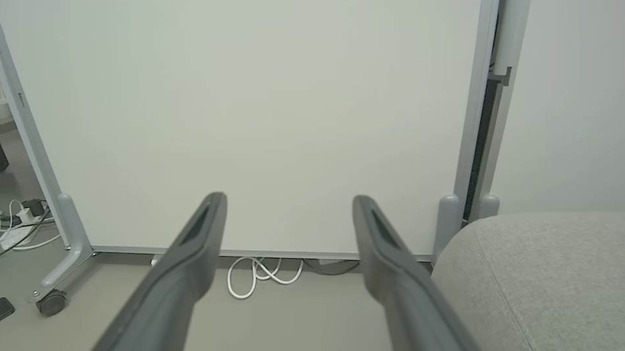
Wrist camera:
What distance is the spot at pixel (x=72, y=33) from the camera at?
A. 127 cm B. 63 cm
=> B
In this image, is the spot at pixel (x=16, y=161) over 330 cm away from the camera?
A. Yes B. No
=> B
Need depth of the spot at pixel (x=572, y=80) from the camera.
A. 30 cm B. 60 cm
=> B
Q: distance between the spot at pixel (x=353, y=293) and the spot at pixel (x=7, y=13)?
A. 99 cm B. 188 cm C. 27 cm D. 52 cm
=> A
